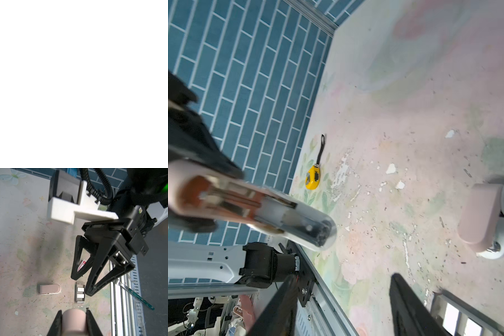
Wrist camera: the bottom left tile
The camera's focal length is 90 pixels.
The range from the camera to the spot at 167,284 is 44.7 centimetres.
Measured from the camera, the spot at 25,201 sits behind the pale tray at pixel 80,301 by 8.1 centimetres.
In the depth comparison of the spot at 48,244 and the spot at 54,180, the closer one is the spot at 54,180.
The real-world distance between the pale tray at pixel 80,301 and the spot at 47,303 is approximately 10.5 centimetres.
The spot at 47,303 is more remote from the camera than the spot at 74,207 by 16.9 centimetres.
Measured point to point, the spot at 48,244 and the spot at 54,180 are 26.9 centimetres apart.
The picture puts the spot at 132,321 at a depth of 34.3 centimetres.
